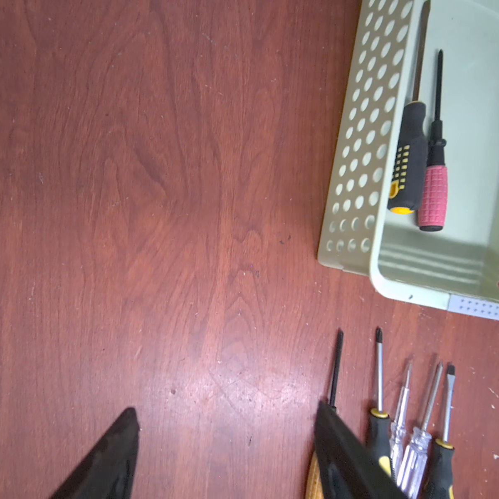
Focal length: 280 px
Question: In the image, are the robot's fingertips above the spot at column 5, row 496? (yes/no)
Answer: Yes.

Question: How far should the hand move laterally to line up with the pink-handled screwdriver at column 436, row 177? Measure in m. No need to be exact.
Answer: The lateral offset of the pink-handled screwdriver at column 436, row 177 from the gripper fingertips is 0.20 m right.

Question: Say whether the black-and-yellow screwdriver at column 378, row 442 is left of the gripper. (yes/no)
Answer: No

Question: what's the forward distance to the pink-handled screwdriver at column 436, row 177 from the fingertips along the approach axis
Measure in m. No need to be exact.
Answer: Measured along the approach axis, the fingertips are short of the pink-handled screwdriver at column 436, row 177 by 0.20 m.

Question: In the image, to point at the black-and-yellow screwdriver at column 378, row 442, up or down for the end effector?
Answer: Going by the hand-eye camera, the hand must shift toward the black-and-yellow screwdriver at column 378, row 442 down.

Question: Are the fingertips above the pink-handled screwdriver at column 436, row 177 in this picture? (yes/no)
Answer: No.

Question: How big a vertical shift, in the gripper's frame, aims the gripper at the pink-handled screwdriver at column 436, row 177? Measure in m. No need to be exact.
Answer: From the hand camera's perspective, the pink-handled screwdriver at column 436, row 177 is offset from the gripper centerline by 0.03 m up.

